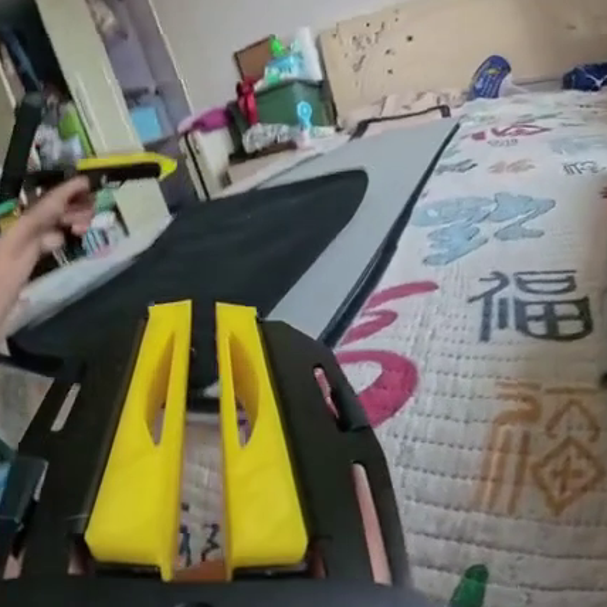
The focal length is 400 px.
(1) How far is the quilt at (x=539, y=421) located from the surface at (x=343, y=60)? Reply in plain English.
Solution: My estimate is 17.6 feet.
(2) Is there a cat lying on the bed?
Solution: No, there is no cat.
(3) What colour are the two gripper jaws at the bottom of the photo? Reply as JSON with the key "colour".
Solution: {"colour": "yellow"}
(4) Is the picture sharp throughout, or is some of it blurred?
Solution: Some of it is blurred, especially the hand at the left and the background.
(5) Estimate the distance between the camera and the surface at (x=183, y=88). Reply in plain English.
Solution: Estimated at 18.4 feet.
